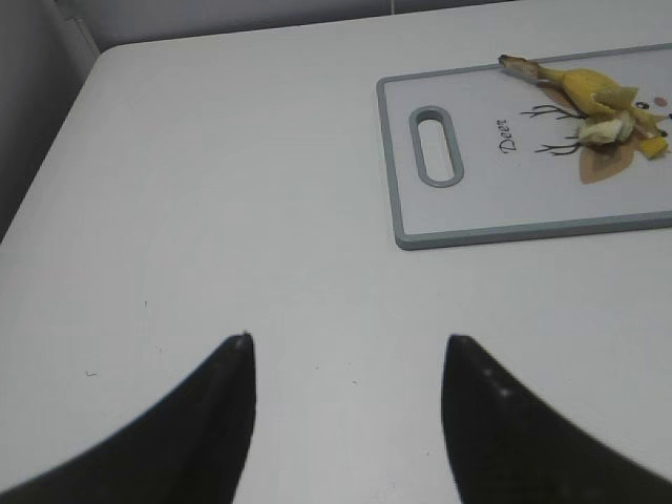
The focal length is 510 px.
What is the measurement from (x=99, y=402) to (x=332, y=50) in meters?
0.44

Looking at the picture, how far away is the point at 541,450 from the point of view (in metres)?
0.07

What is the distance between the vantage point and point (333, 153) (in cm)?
49.5

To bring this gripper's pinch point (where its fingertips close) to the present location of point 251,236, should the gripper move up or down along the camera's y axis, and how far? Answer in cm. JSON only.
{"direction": "up", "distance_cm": 3.1}

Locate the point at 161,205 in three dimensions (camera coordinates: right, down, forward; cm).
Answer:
(-16.6, -2.8, 48.1)

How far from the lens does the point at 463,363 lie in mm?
101

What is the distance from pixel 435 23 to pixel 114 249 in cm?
43.7

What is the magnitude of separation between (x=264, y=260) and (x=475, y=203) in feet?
0.59

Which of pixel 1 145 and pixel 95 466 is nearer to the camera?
pixel 95 466

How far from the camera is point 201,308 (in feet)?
1.32

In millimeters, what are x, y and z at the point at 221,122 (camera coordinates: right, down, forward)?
(-126, -120, 548)

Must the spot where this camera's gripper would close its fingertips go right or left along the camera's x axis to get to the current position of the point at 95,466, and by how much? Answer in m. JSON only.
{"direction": "left", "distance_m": 0.034}

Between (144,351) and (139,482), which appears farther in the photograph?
(144,351)

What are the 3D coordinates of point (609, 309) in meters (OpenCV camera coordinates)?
(0.187, 0.051, 0.360)

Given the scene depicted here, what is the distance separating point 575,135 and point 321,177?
23.0 cm

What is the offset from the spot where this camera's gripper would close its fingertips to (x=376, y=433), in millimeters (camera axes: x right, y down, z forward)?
(21, 92, 206)

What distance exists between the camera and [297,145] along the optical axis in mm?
509

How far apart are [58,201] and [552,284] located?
45.0cm

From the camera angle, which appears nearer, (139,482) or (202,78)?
(139,482)

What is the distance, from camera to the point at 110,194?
0.50m

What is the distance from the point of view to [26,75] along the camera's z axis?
1.957 ft

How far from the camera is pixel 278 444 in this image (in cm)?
33.0

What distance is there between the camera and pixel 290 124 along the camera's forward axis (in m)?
0.53

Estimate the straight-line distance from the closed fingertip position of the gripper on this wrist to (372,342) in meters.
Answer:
0.25

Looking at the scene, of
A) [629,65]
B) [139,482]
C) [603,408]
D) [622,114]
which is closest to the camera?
[139,482]

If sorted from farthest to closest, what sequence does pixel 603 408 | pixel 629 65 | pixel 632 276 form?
pixel 629 65 > pixel 632 276 > pixel 603 408

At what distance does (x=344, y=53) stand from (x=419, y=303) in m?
0.35
